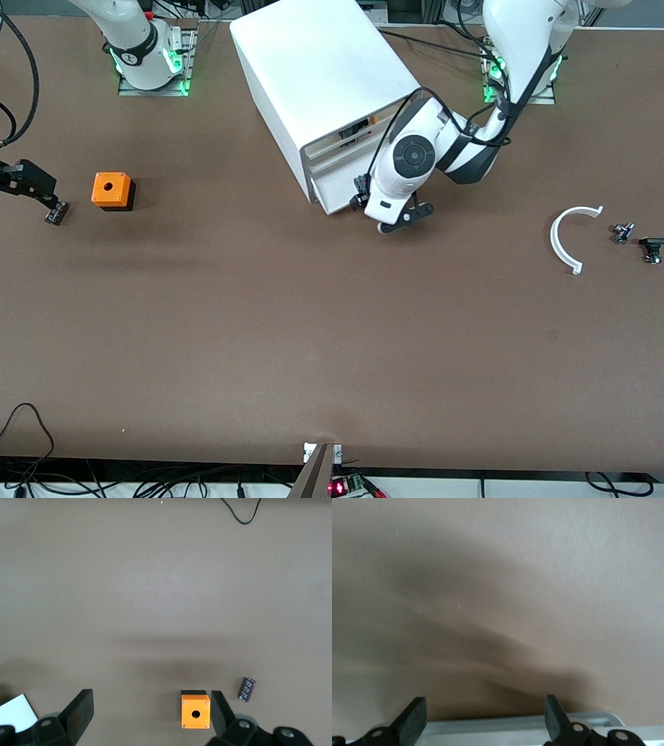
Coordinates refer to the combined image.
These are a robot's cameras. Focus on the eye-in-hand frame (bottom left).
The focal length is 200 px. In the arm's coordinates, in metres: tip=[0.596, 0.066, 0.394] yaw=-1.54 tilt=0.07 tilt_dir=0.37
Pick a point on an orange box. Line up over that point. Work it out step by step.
Orange box: pixel (195, 710)
Where the gripper would land: (165, 637)
Gap right in the image ~ 0.075 m
Gap up in the image ~ -0.184 m
Image right, in the arm's axes = (cos(yaw), sin(yaw)) = (cos(-1.54), sin(-1.54)) = (0.031, -1.000)
Image up, in the arm's axes = (-sin(yaw), cos(yaw)) = (1.000, 0.031)
Move = gap right * image right + gap up * image up = 0.075 * (0.031, -1.000) + (-0.184) * (1.000, 0.031) = (-0.182, -0.081) m
New position = tip + move = (0.596, 0.066) + (-0.182, -0.081) = (0.414, -0.015) m
Distance to move = sqrt((-0.182)**2 + (-0.081)**2) = 0.199 m
Already lined up (within 0.02 m)? 0.199 >= 0.02, so no
